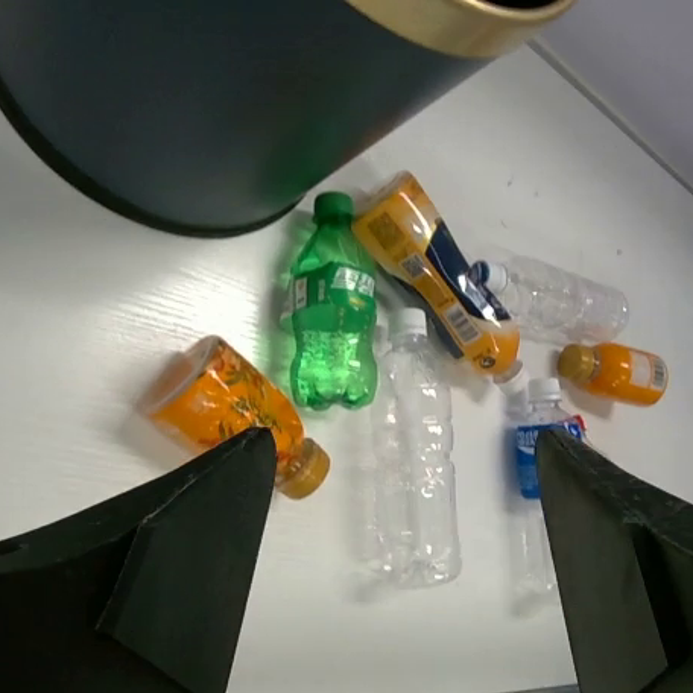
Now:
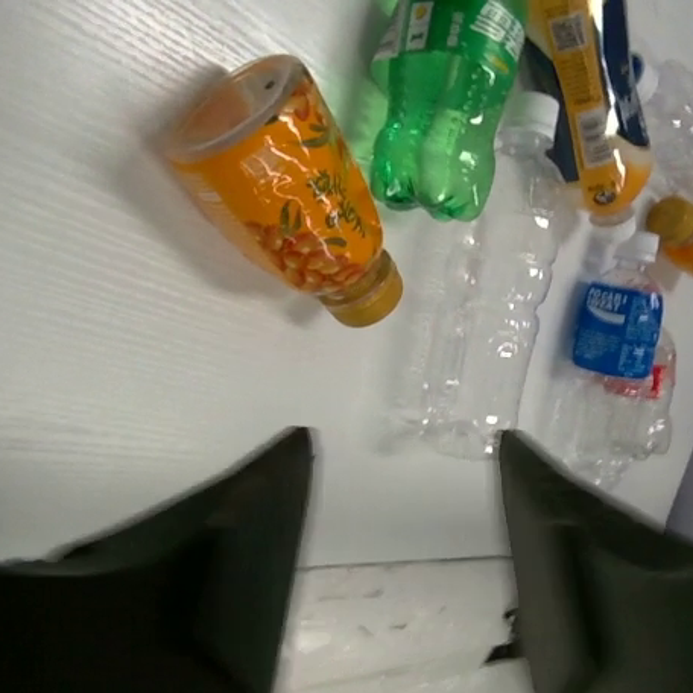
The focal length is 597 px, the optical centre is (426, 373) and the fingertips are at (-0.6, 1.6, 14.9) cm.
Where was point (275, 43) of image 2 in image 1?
[211, 328]
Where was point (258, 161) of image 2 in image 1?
[198, 401]
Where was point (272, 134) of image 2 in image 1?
[203, 382]
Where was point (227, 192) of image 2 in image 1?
[182, 425]
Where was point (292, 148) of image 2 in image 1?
[217, 388]
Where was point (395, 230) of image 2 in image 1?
[324, 424]
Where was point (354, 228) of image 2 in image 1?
[272, 428]
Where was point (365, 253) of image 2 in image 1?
[285, 442]
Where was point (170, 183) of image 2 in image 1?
[151, 428]
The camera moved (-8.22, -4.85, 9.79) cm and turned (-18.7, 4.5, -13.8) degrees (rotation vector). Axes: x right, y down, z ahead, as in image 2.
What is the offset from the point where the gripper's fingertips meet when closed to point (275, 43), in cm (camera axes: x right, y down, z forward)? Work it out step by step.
Same point in image 1: (211, 328)
Lens distortion: small
Without the rotation = (211, 328) rotated by (18.7, -4.5, 13.8) degrees = (176, 50)
Shift in x = 176 - 275 = -99 px
Pixels from centre = 176 - 426 = -250 px
Depth = (focal length · move right - pixels from centre · move ahead) / shift = (597 · (-8.22) - (-250) · 9.79) / (-99) = (-4907.34 - (-2447.5)) / (-99) = -2459.84 / (-99) = 24.8 cm
Right of the camera ≈ -6.3 cm
Down from the camera ≈ -13.9 cm
Offset = (right, down, depth) - fingertips = (-6.3, -13.9, 24.8) - (-0.6, 1.6, 14.9) = (-5.7, -15.5, 9.9) cm
Between the fingers? no
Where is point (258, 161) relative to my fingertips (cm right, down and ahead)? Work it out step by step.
Same point in image 1: (198, 401)
Lens distortion: small
Without the rotation = (198, 401) rotated by (18.7, -4.5, 13.8) degrees = (153, 133)
Shift in x = 153 - 258 = -105 px
Pixels from centre = 153 - 426 = -273 px
Depth = (focal length · move right - pixels from centre · move ahead) / shift = (597 · (-8.22) - (-273) · 9.79) / (-105) = (-4907.34 - (-2672.67)) / (-105) = -2234.67 / (-105) = 21.3 cm
Right of the camera = (x - centre x) · depth / focal length = (258 - 426) · 21.3 / 597 = -6.0 cm
Down from the camera = (y - centre y) · depth / focal length = (161 - 373) · 21.3 / 597 = -7.6 cm
Offset = (right, down, depth) - fingertips = (-6.0, -7.6, 21.3) - (-0.6, 1.6, 14.9) = (-5.4, -9.2, 6.4) cm
Between the fingers? no
